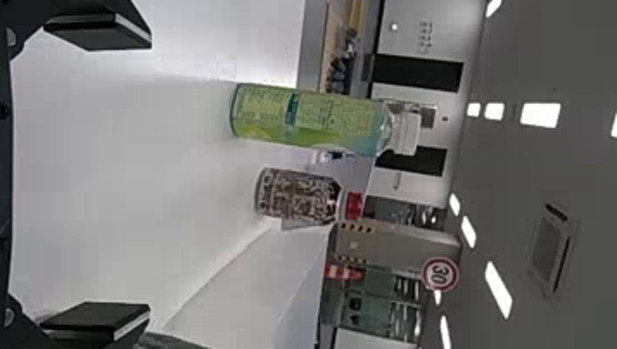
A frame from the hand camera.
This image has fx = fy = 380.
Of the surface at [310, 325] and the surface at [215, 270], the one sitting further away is the surface at [310, 325].
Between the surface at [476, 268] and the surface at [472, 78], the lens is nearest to the surface at [476, 268].
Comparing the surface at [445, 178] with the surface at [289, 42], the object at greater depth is the surface at [445, 178].
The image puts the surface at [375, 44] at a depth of 1059 centimetres.
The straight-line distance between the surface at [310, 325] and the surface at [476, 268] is 676 centimetres.
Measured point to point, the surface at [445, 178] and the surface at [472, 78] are 288 centimetres apart.
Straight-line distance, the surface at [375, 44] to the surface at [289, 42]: 1085 centimetres.
